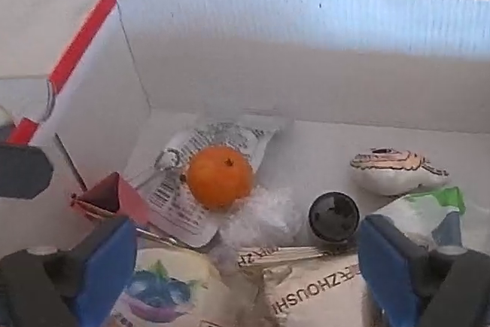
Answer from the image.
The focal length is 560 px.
- the orange at (x=217, y=177) width, estimated (m): 0.037
- estimated depth of the orange at (x=217, y=177) (m): 0.306
- viewer distance to the box at (x=485, y=85) (m): 0.326
